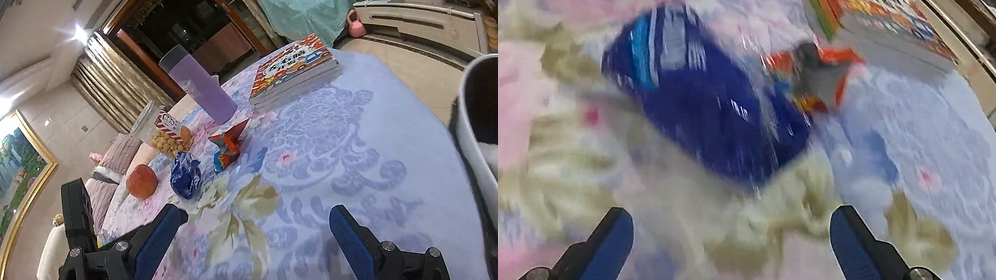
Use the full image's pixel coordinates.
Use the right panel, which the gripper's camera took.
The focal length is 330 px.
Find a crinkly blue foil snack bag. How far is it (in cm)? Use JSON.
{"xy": [702, 95], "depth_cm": 12.7}
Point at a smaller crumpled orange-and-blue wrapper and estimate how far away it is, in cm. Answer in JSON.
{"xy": [817, 76], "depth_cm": 18.7}
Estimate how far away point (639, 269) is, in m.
0.119
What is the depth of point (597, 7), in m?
0.220
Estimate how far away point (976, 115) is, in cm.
27.8
